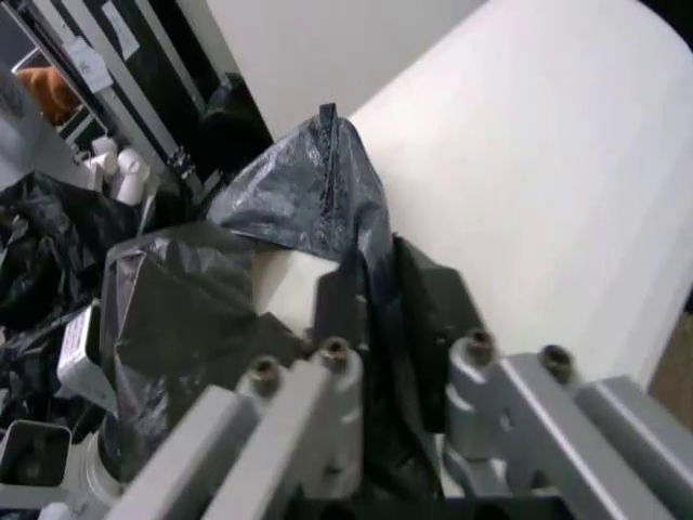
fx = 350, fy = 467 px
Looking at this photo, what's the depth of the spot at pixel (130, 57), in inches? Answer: About 39.5 inches from the camera.
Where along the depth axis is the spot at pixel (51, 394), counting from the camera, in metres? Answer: Its depth is about 0.718 metres.
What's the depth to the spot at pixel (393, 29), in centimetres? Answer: 51.8 centimetres from the camera.
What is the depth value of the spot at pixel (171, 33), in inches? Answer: Estimated at 42.2 inches.
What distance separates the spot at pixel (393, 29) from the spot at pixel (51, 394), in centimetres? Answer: Roughly 84.2 centimetres in a straight line.
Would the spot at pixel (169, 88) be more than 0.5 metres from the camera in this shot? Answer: Yes.
